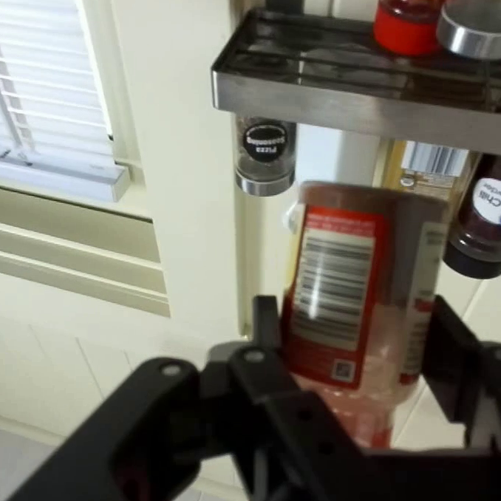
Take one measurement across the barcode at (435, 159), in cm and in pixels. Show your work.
Physical size ≈ 3.4 cm
Endpoints: (403, 154), (464, 164)
Size in pixels = √((464 - 403)² + (164 - 154)²) = 62 px
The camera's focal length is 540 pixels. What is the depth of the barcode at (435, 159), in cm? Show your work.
Depth = focal length · physical size / size in pixels = 540 · 3.4 / 62 = 29.6 cm
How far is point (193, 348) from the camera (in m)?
0.699
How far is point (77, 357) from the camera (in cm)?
88.4
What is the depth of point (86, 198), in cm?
71.9
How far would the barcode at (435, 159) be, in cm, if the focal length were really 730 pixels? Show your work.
Depth = focal length · physical size / size in pixels = 730 · 3.4 / 62 = 40.0 cm
